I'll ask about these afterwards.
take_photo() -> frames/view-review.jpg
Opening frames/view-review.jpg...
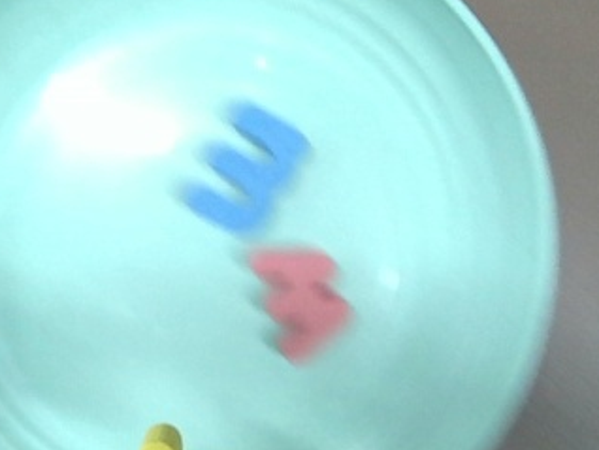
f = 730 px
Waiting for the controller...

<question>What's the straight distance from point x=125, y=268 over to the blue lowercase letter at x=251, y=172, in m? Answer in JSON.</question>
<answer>{"estimate_m": 0.049}</answer>
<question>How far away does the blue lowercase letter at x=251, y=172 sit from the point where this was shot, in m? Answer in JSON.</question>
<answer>{"estimate_m": 0.220}</answer>
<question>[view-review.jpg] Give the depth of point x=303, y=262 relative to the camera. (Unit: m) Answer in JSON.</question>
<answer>{"estimate_m": 0.224}</answer>
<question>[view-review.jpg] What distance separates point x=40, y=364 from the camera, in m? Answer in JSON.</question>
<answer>{"estimate_m": 0.220}</answer>
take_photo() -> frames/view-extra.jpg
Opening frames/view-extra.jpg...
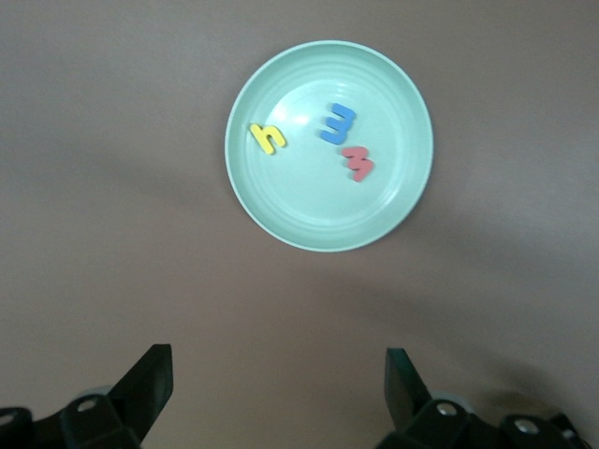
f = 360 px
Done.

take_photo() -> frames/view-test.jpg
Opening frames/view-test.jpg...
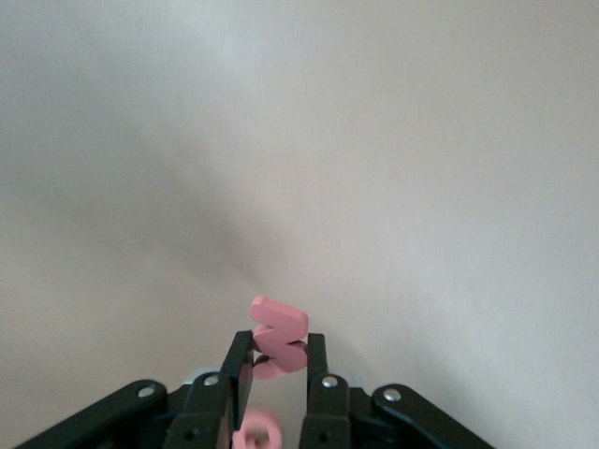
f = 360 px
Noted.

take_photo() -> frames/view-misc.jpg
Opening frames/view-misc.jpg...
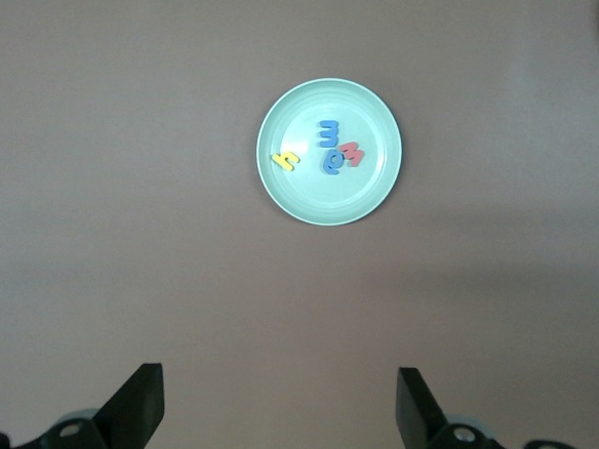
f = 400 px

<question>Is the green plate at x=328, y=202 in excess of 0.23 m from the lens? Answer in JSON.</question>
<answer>{"estimate": true}</answer>
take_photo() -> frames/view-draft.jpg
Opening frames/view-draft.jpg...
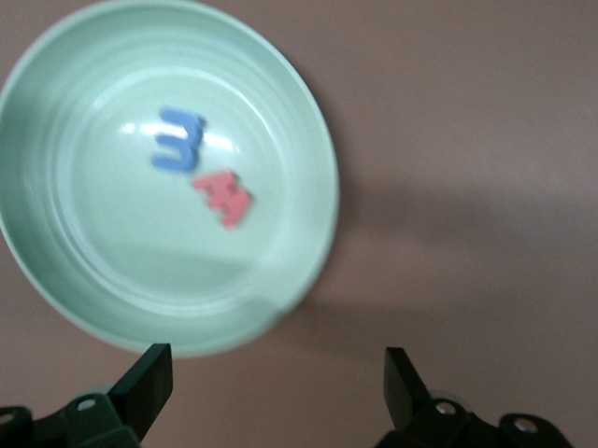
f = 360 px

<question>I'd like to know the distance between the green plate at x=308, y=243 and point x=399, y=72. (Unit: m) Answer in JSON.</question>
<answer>{"estimate_m": 0.112}</answer>
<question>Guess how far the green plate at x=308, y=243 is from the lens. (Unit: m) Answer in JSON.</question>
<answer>{"estimate_m": 0.210}</answer>
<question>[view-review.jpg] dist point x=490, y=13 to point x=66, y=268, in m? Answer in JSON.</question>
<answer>{"estimate_m": 0.152}</answer>
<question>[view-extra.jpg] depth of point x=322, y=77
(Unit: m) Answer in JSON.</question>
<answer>{"estimate_m": 0.352}</answer>
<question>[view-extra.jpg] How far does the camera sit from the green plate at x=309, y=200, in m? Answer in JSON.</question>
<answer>{"estimate_m": 0.381}</answer>
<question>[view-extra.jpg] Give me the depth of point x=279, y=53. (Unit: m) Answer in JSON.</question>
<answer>{"estimate_m": 0.357}</answer>
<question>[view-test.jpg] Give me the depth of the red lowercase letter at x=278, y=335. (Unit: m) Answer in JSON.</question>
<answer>{"estimate_m": 0.145}</answer>
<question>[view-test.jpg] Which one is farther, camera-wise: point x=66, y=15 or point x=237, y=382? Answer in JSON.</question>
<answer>{"estimate": "point x=66, y=15"}</answer>
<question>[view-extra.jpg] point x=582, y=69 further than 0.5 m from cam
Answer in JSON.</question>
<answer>{"estimate": false}</answer>
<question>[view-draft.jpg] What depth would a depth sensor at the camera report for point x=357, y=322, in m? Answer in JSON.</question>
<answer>{"estimate_m": 0.240}</answer>
